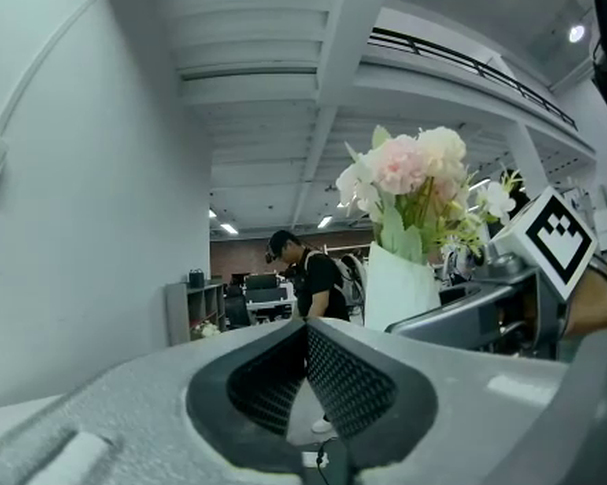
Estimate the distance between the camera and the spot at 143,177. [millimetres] 944 millimetres
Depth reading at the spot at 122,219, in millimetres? 792 millimetres
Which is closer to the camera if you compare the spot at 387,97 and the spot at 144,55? the spot at 144,55
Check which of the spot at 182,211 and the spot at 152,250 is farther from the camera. the spot at 182,211
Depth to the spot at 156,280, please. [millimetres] 1077 millimetres
